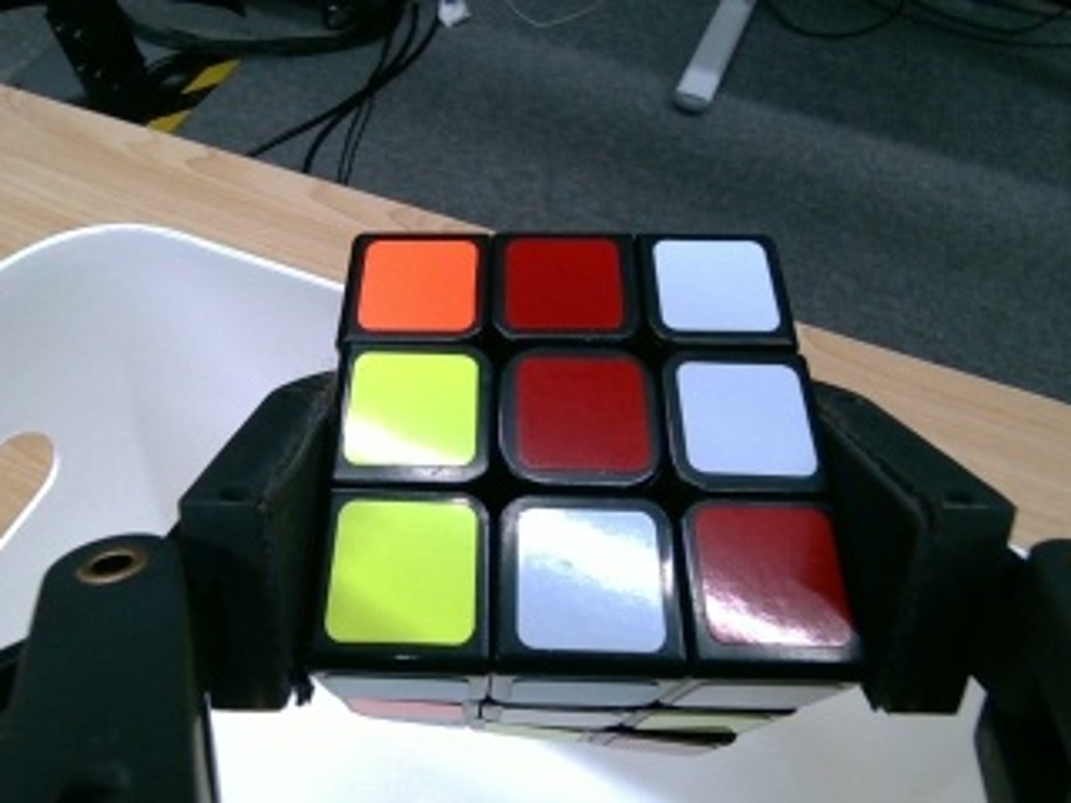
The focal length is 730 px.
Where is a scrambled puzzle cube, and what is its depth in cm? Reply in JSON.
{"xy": [573, 453], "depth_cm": 8.7}
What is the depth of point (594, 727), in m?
0.101
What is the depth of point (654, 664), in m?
0.075
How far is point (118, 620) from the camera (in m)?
0.059
